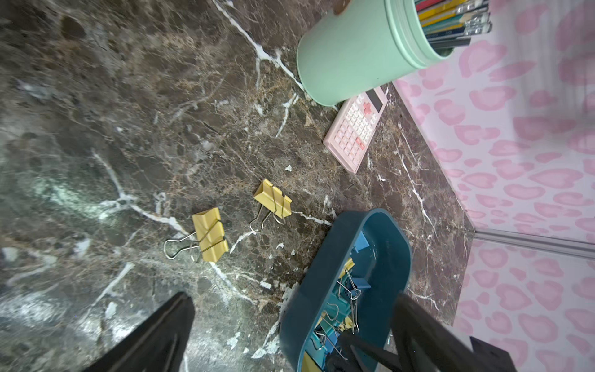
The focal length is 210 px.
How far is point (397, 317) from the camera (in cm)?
9.3
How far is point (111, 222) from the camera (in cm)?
18.9
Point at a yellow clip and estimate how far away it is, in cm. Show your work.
Position in the image: (205, 220)
Edges: (204, 211), (217, 260)
Apparent size = sqrt((217 - 204)^2 + (260 - 211)^2) = 51 px
Real size: about 5.2 cm
Depth = focal length * real size / apparent size = 210 * 5.2 / 51 = 21.4 cm
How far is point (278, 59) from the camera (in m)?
0.281
